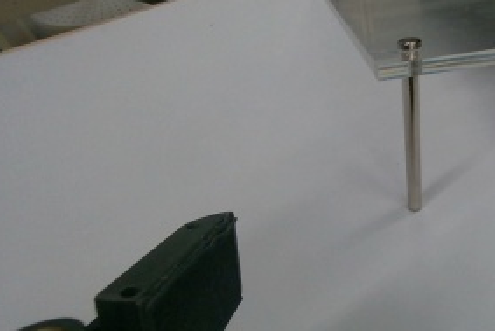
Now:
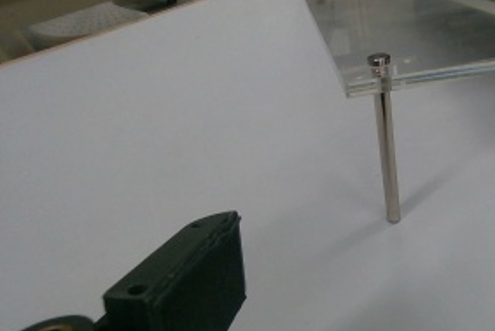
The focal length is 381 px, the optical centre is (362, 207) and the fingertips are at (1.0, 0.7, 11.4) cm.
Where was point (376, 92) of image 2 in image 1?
[405, 75]
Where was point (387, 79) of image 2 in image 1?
[417, 63]
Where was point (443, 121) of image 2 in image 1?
[463, 112]
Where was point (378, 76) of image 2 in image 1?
[408, 60]
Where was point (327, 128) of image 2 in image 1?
[346, 117]
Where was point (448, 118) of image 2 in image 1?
[468, 108]
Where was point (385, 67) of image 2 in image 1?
[415, 51]
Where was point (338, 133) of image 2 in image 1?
[357, 122]
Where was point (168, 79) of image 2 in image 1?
[182, 66]
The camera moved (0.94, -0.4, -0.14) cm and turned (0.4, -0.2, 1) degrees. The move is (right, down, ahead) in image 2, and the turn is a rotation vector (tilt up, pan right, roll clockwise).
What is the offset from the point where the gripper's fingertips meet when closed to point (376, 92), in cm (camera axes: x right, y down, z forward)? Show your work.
Match in image 1: (405, 75)
Lens distortion: small
Without the rotation = (405, 75) rotated by (-0.4, 0.2, -1) degrees = (404, 77)
Disparity in x = 404 - 376 = 28 px
Pixels from centre = 404 - 362 = 42 px
Depth = (focal length * move right - pixels from centre * move ahead) / disparity = (381 * 0.94 - 42 * (-0.14)) / 28 = (358.14 - (-5.88)) / 28 = 364.02 / 28 = 13.0 cm
Right of the camera = (x - centre x) * depth / focal length = (376 - 362) * 13.0 / 381 = 0.5 cm
Down from the camera = (y - centre y) * depth / focal length = (92 - 207) * 13.0 / 381 = -3.9 cm
Offset = (right, down, depth) - fingertips = (0.5, -3.9, 13.0) - (1.0, 0.7, 11.4) = (-0.5, -4.6, 1.6) cm
Would the fingertips close on that exact spot? no
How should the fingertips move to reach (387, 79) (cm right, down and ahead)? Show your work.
Match in image 1: (417, 63)
Lens distortion: small
Without the rotation = (417, 63) rotated by (-0.4, 0.2, -1) degrees = (416, 65)
Disparity in x = 416 - 387 = 29 px
Pixels from centre = 416 - 362 = 54 px
Depth = (focal length * move right - pixels from centre * move ahead) / disparity = (381 * 0.94 - 54 * (-0.14)) / 29 = (358.14 - (-7.56)) / 29 = 365.7 / 29 = 12.6 cm
Right of the camera = (x - centre x) * depth / focal length = (387 - 362) * 12.6 / 381 = 0.8 cm
Down from the camera = (y - centre y) * depth / focal length = (79 - 207) * 12.6 / 381 = -4.2 cm
Offset = (right, down, depth) - fingertips = (0.8, -4.2, 12.6) - (1.0, 0.7, 11.4) = (-0.2, -4.9, 1.2) cm
Would the fingertips close on that exact spot? no
